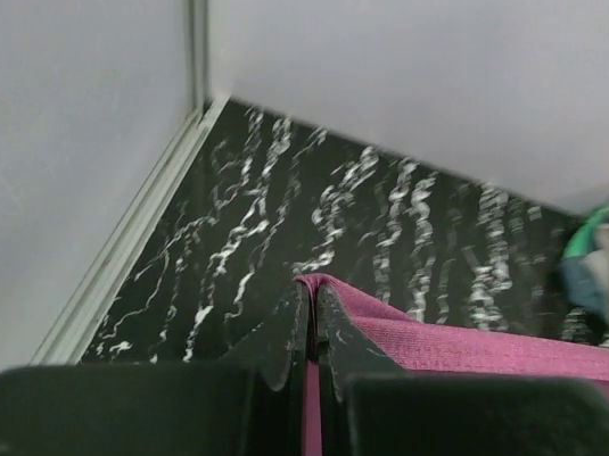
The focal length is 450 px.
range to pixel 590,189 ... 75.0 centimeters
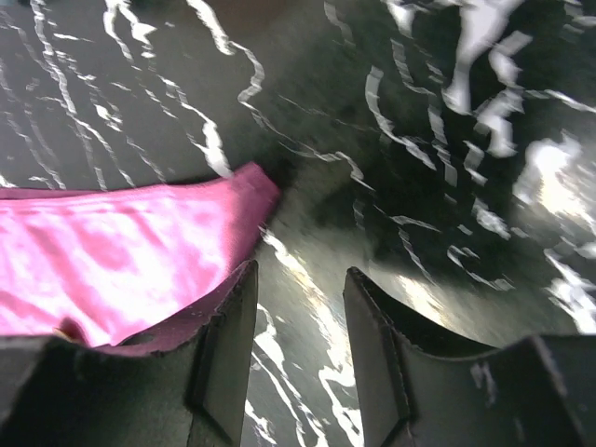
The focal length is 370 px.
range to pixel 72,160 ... 23.8 centimeters
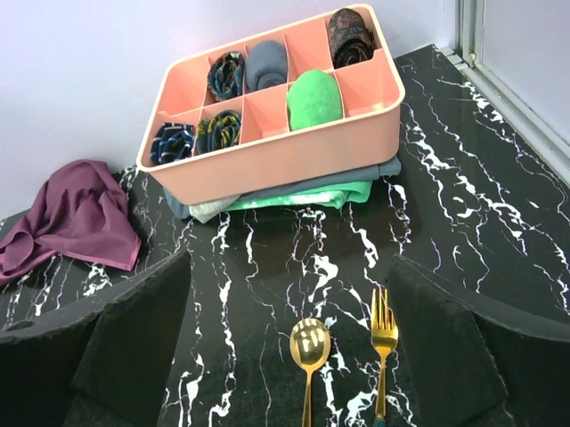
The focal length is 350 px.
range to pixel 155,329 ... 11.3 centimeters
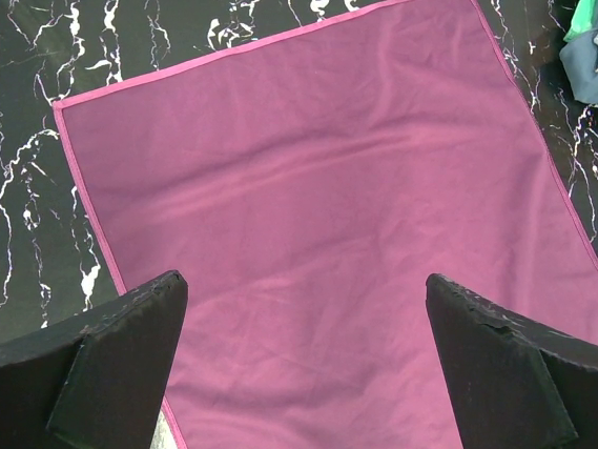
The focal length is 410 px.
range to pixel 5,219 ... 38.0 centimeters
